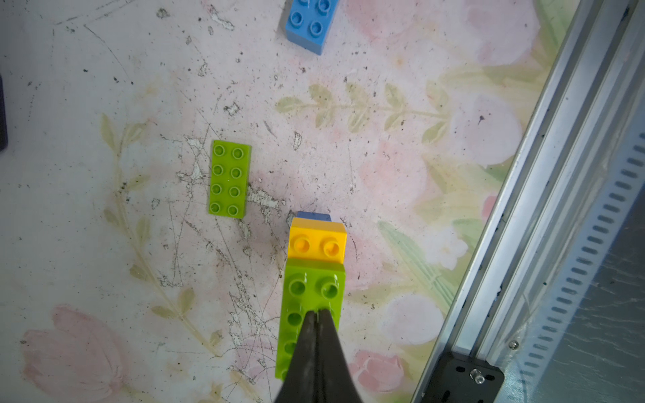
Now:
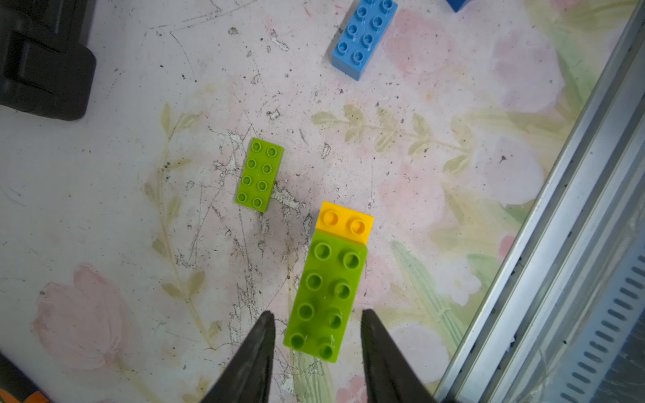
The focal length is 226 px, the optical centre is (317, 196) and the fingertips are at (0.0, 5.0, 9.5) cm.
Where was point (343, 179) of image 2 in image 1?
[320, 168]
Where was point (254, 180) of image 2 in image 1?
[225, 187]
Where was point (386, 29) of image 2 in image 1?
out of view
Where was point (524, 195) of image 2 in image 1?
[504, 153]
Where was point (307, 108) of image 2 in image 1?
[269, 96]
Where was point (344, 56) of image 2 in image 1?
[299, 29]
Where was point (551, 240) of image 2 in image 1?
[531, 193]
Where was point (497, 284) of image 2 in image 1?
[482, 243]
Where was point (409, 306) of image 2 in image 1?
[402, 280]
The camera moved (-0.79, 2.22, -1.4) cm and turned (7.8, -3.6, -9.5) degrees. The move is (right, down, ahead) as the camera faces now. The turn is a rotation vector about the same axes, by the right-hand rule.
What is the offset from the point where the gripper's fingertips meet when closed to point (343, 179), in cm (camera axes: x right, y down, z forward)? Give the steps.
In image 1: (320, 168)
Lens distortion: small
With the camera's turn undone = (320, 168) rotated by (-7.8, 3.6, 9.5) degrees = (336, 201)
Parallax in y = 201 − 179 = 22 px
Pixels from centre = 201 − 196 = 5 px
Depth = (focal length × move down − pixels from centre × move ahead) / parallax = (226 × 2.22 − 5 × (-1.4)) / 22 = (501.72 − (-7)) / 22 = 508.72 / 22 = 23.1 cm
Right of the camera = (x − centre x) × depth / focal length = (343 − 317) × 23.1 / 226 = 2.7 cm
Down from the camera = (y − centre y) × depth / focal length = (179 − 196) × 23.1 / 226 = -1.7 cm
Offset = (right, down, depth) − fingertips = (2.7, -1.7, 23.1) − (0.0, 5.0, 9.5) = (2.7, -6.7, 13.6) cm
Would closing now pinch that exact spot? no
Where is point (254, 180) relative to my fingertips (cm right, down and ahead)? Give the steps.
In image 1: (225, 187)
Lens distortion: small
With the camera's turn undone = (225, 187) rotated by (-7.8, 3.6, 9.5) degrees = (241, 204)
Parallax in y = 204 − 180 = 24 px
Pixels from centre = 204 − 196 = 8 px
Depth = (focal length × move down − pixels from centre × move ahead) / parallax = (226 × 2.22 − 8 × (-1.4)) / 24 = (501.72 − (-11.2)) / 24 = 512.92 / 24 = 21.4 cm
Right of the camera = (x − centre x) × depth / focal length = (254 − 317) × 21.4 / 226 = -6.0 cm
Down from the camera = (y − centre y) × depth / focal length = (180 − 196) × 21.4 / 226 = -1.5 cm
Offset = (right, down, depth) − fingertips = (-6.0, -1.5, 21.4) − (0.0, 5.0, 9.5) = (-6.0, -6.5, 11.9) cm
Would closing now pinch that exact spot? no
